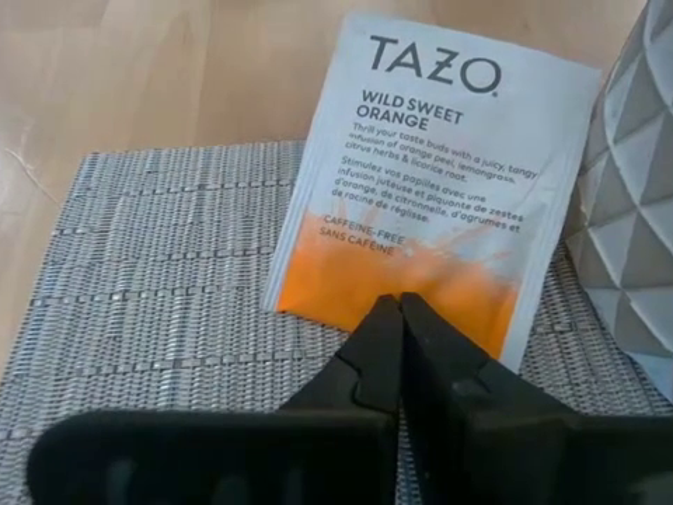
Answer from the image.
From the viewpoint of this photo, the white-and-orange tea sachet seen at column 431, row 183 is 101 mm away.
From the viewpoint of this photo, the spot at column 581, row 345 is 96 mm away.
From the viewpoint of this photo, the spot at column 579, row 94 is 99 mm away.
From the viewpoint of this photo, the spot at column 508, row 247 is 96 mm away.
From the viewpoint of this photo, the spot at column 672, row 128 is 77 mm away.
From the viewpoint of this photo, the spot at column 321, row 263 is 103 mm away.
